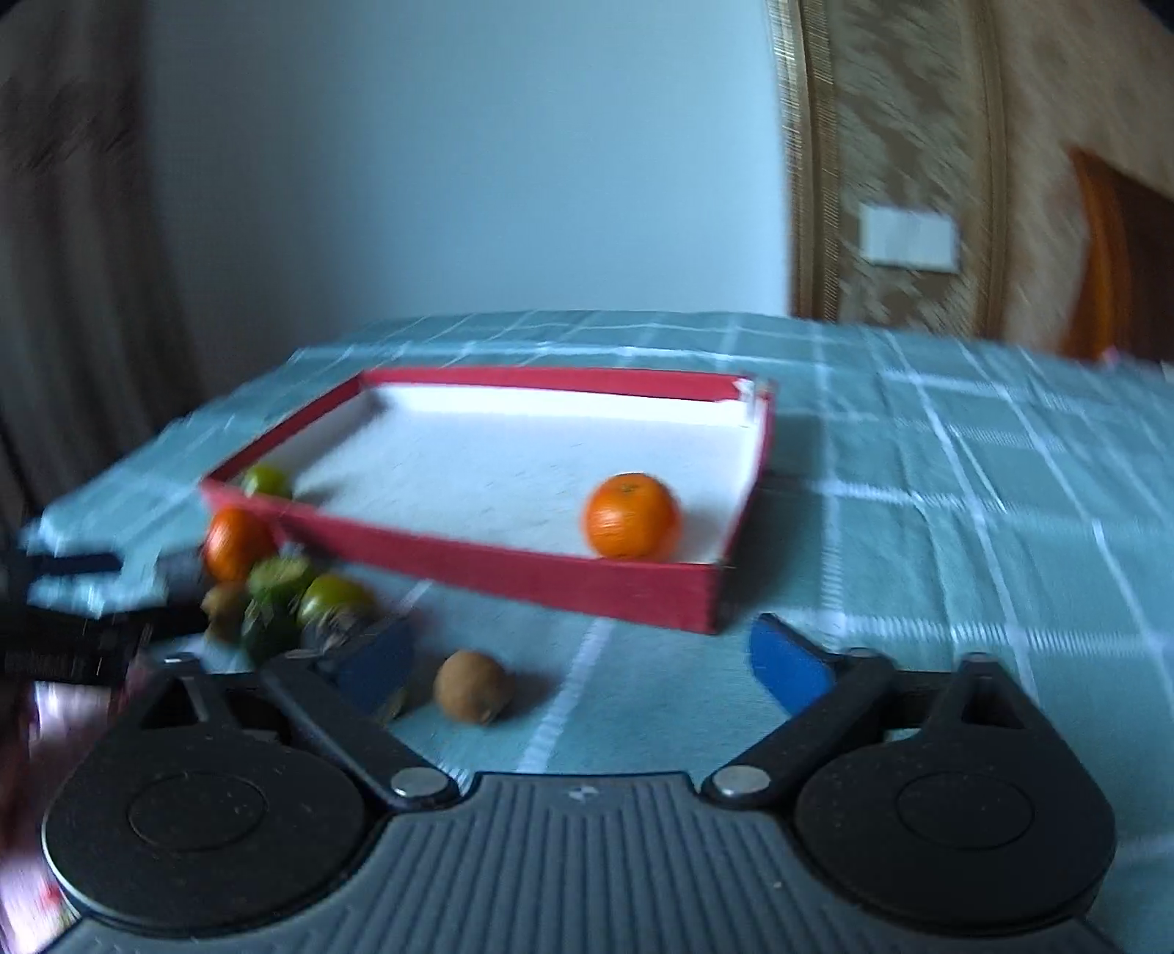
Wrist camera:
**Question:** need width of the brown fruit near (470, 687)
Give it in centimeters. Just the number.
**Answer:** 2.8

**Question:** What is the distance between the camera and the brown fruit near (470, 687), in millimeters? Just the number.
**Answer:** 172

